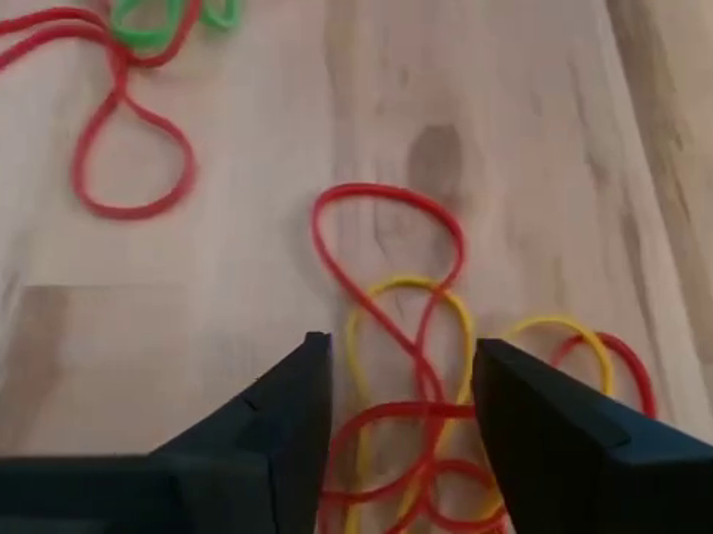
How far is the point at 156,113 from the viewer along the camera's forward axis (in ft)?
0.476

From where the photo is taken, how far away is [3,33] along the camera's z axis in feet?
0.508

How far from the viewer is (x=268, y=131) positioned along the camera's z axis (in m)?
0.143

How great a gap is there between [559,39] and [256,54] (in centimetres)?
10.1

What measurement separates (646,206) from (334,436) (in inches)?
4.26

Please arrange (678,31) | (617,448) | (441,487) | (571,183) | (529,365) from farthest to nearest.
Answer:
(678,31) → (571,183) → (441,487) → (529,365) → (617,448)

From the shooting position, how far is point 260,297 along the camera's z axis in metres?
0.124

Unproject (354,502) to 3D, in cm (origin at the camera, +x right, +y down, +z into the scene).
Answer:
(0.0, 5.2, 10.6)

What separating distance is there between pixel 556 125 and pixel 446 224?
0.165 ft

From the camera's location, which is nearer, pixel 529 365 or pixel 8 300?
pixel 529 365

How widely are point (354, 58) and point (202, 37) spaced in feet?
0.164

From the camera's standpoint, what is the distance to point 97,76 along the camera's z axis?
0.150 meters

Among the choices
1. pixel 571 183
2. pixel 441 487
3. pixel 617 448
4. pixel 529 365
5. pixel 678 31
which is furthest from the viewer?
pixel 678 31

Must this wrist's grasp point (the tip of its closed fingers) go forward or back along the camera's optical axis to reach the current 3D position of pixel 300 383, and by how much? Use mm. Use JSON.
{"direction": "back", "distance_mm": 30}

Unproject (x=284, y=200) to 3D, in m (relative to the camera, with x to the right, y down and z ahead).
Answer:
(-0.020, -0.018, 0.135)

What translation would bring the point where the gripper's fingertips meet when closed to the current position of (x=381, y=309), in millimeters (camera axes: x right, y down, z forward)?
(-6, -8, 15)

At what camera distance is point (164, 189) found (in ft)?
0.445

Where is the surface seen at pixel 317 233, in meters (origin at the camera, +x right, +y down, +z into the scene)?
(-0.011, -0.009, 0.130)

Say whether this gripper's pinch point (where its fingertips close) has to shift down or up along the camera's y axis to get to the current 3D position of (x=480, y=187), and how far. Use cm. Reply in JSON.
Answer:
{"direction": "up", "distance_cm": 4.1}

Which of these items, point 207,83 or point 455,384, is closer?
point 455,384

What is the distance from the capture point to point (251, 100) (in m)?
0.148

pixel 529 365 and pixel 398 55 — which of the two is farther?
pixel 398 55

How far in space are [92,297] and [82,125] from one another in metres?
0.055

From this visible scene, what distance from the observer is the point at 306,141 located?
0.142 m

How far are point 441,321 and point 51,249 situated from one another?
0.344ft

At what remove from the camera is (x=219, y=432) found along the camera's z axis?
63 millimetres

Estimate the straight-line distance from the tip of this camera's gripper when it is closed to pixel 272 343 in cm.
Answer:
3.5
